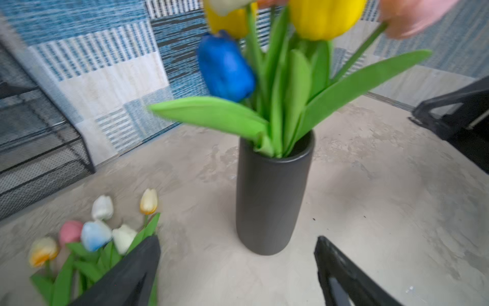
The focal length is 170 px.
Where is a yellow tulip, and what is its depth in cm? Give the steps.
Position in the image: (321, 19)
Opposite edges: (291, 20), (357, 20)
Apparent size = 357 - 291 = 66 px
Physical size ≈ 3.0 cm
Depth = focal length × physical size / apparent size = 170 × 3.0 / 66 = 7.7 cm
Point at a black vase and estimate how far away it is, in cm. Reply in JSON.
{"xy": [272, 180], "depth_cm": 15.6}
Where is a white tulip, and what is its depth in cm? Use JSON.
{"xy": [102, 208], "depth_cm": 32.1}
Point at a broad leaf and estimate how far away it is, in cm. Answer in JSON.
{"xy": [364, 80], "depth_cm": 11.8}
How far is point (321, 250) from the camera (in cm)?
9.3
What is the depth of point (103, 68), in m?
0.375
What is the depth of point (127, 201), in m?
0.366
